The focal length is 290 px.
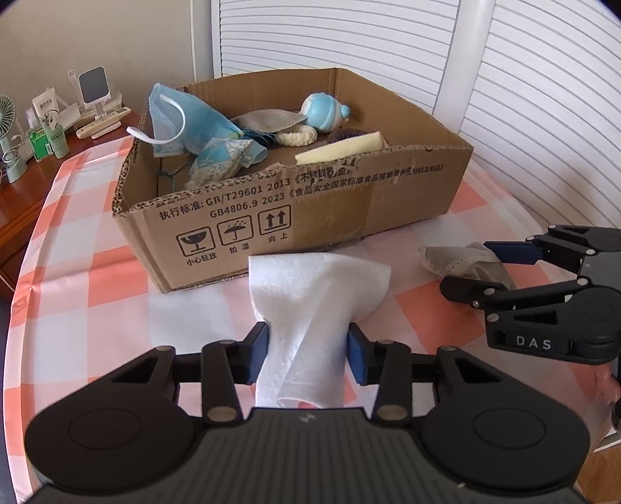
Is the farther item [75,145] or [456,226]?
[75,145]

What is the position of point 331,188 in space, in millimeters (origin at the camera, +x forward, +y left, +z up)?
(171, -15, 44)

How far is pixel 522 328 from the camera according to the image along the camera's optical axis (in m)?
0.112

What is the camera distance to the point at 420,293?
20.2 cm

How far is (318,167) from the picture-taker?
0.157 meters

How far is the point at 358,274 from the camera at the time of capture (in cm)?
17.2

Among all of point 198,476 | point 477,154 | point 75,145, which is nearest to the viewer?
point 198,476

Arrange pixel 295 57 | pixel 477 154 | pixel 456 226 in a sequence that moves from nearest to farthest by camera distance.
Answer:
pixel 456 226 < pixel 477 154 < pixel 295 57

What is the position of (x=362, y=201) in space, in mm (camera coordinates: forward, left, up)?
(190, -37, 40)

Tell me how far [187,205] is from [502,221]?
295 mm

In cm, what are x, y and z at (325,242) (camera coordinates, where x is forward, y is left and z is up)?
(21.0, -1.3, 1.3)

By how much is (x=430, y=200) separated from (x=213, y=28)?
0.912m

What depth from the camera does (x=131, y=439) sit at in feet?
0.145

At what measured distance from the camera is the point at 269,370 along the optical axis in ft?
0.443

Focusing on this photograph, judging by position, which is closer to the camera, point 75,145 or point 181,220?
point 181,220

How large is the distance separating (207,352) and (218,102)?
13.32 inches

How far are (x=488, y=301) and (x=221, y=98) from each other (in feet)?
1.181

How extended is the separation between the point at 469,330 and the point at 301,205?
146 mm

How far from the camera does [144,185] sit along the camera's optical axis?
187 mm

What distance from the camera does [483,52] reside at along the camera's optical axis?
10.83 inches

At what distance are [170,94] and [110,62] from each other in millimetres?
735

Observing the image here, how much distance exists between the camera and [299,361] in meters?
0.132

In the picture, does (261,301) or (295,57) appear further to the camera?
(295,57)
